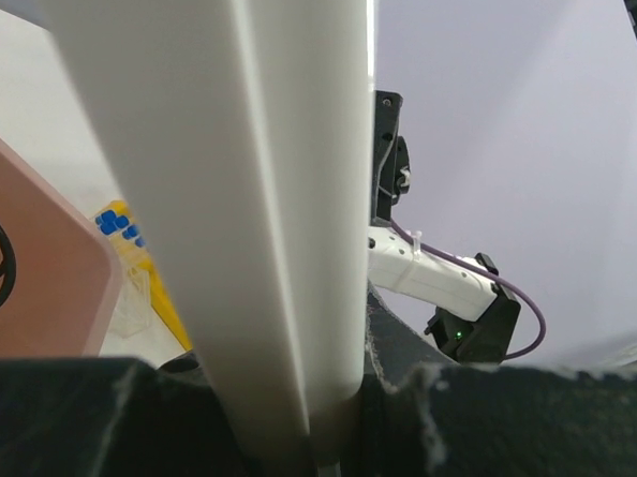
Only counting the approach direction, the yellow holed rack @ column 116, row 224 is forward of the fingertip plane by 0.208 meters.
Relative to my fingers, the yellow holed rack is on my left.
